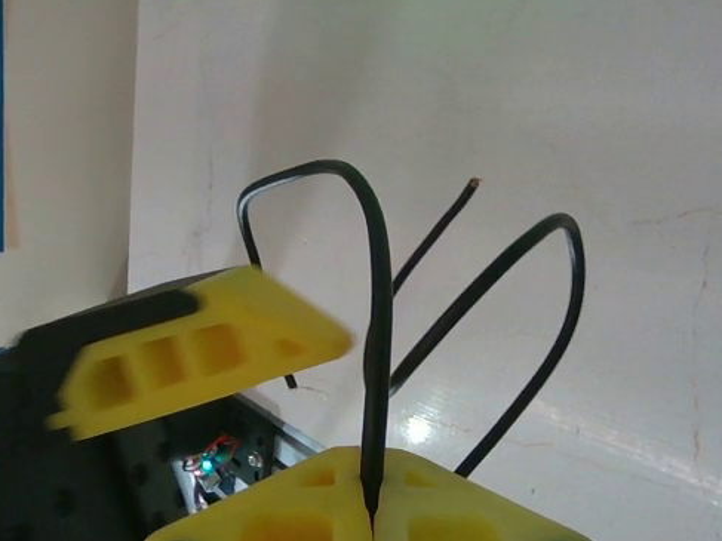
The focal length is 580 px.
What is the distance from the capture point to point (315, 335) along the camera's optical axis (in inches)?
5.14

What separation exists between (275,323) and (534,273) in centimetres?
23.7

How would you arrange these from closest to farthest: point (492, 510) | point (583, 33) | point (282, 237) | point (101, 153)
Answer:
point (492, 510) < point (583, 33) < point (282, 237) < point (101, 153)

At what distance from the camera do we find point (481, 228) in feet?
1.176

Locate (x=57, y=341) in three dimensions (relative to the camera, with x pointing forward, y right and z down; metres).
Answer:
(0.121, -0.063, 0.015)

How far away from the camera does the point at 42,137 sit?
0.719m

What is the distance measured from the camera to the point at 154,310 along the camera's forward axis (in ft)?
0.407

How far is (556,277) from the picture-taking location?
12.74 inches

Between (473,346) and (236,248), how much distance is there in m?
0.283

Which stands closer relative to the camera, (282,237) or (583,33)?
(583,33)

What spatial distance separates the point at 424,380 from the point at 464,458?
0.058 meters

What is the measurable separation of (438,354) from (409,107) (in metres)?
0.168

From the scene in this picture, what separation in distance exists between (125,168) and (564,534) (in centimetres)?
82.7

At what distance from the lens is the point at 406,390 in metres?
0.411

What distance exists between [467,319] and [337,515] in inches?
12.10

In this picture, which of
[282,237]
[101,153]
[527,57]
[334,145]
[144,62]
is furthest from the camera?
[101,153]

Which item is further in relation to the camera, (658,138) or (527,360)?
(527,360)

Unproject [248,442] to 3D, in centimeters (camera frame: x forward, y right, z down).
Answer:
(54.6, -10.6, 16.1)

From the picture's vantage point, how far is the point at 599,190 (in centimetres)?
30.4

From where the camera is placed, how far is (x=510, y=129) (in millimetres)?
340

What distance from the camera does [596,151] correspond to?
0.996ft

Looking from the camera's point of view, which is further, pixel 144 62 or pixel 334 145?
pixel 144 62

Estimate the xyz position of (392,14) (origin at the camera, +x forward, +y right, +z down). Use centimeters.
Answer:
(40.4, 2.2, -17.8)
